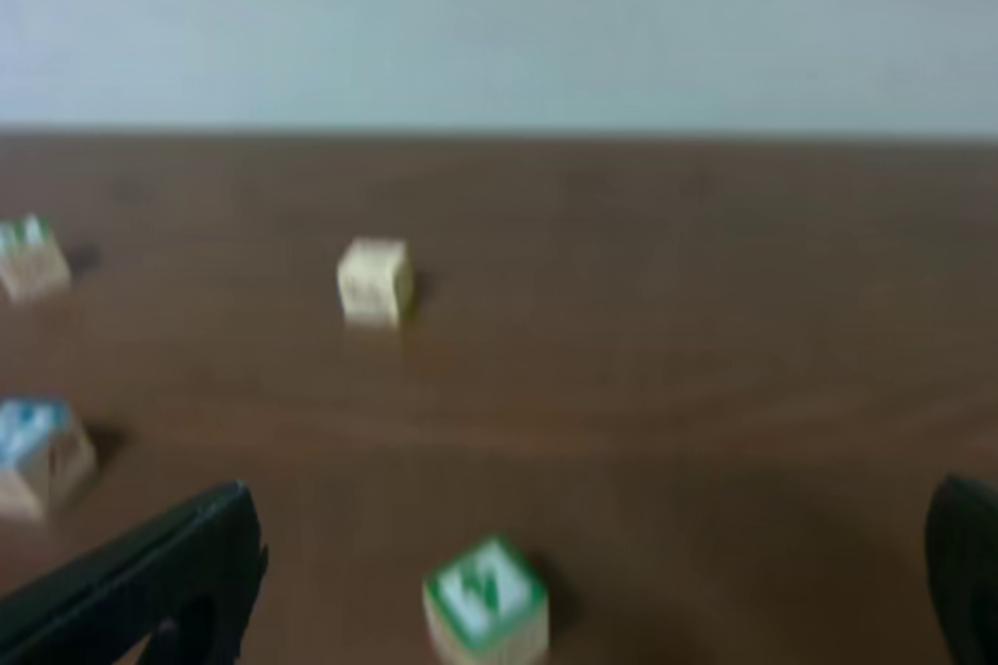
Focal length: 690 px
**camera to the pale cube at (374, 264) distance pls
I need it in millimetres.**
Approx. 357mm

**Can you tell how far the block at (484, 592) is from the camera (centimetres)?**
Approx. 21cm

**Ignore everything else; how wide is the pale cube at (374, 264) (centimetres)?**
Approx. 4cm

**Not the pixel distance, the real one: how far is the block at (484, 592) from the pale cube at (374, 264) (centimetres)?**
Approx. 19cm

